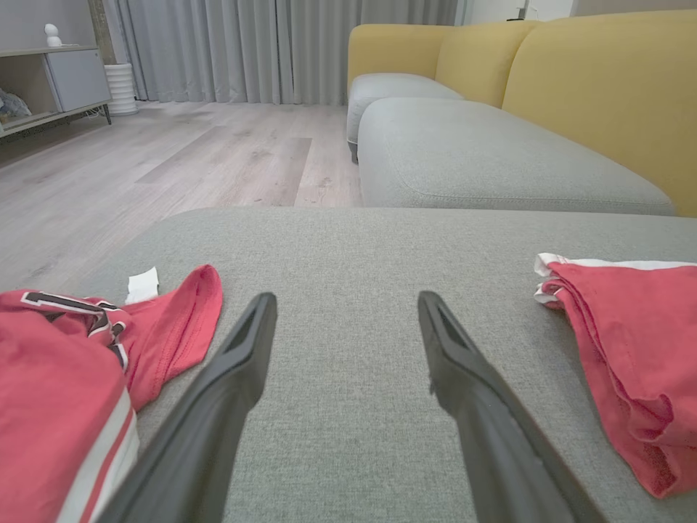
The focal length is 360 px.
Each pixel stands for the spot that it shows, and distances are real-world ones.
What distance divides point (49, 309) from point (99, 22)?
347.7cm

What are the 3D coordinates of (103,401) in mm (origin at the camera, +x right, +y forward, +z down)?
(-119, 166, 68)

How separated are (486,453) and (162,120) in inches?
125.87

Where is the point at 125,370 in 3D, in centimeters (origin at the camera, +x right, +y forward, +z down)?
(-13.9, 21.4, 6.8)

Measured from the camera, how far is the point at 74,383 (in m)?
0.170

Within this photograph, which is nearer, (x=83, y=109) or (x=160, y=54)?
(x=83, y=109)

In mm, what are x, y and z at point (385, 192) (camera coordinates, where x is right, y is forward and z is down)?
(79, 773, -150)

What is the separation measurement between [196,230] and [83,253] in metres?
0.909

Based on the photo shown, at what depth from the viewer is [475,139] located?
2.764 feet

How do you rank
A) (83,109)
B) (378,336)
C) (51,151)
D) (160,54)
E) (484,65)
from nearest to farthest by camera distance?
(378,336), (484,65), (51,151), (83,109), (160,54)

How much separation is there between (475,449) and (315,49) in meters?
3.874

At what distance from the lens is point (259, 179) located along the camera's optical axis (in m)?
1.650

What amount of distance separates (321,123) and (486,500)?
9.552 feet

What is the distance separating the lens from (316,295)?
0.974ft

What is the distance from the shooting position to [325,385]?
222 mm

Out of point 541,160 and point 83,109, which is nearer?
point 541,160

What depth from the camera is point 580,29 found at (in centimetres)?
109.1

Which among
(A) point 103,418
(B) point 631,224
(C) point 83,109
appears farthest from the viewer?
(C) point 83,109

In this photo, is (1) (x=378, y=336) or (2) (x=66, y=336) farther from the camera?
(1) (x=378, y=336)

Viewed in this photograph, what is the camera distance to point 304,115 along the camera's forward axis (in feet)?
10.004

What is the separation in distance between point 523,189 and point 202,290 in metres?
0.585

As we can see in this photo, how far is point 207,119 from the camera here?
2802 millimetres

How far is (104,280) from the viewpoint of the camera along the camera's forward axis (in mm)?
337
